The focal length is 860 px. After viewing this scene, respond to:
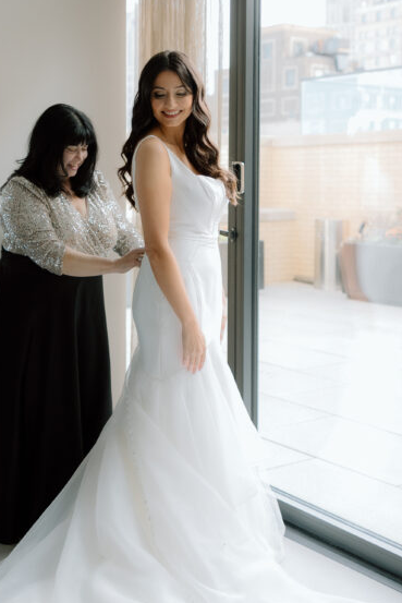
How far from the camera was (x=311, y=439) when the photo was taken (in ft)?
11.4

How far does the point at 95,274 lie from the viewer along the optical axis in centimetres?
301

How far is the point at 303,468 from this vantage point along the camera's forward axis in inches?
138

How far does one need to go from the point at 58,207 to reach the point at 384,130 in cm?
118

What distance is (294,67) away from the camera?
3296 mm

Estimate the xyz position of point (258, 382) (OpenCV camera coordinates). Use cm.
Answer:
(24, 33, 365)

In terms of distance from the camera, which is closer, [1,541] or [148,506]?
[148,506]

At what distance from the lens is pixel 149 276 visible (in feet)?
8.92

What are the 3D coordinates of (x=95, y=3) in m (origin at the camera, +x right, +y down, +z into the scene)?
(-0.47, -1.32, 3.71)

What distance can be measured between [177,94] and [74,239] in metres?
0.77

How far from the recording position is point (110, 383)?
11.2ft

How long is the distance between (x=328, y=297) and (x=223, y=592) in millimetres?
1201

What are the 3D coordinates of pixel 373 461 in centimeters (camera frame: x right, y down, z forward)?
(61, 57, 319)

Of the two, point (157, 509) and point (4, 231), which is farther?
point (4, 231)

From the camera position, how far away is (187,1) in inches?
137

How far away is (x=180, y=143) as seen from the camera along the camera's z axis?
271 cm

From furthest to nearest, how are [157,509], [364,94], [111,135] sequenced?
[111,135] → [364,94] → [157,509]

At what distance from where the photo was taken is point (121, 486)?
8.52 ft

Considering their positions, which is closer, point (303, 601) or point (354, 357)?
point (303, 601)

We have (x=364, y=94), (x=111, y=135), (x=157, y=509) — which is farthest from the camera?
(x=111, y=135)

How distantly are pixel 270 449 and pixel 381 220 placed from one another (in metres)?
1.15

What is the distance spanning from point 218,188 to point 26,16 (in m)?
1.41

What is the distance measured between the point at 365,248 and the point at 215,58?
1.01 meters
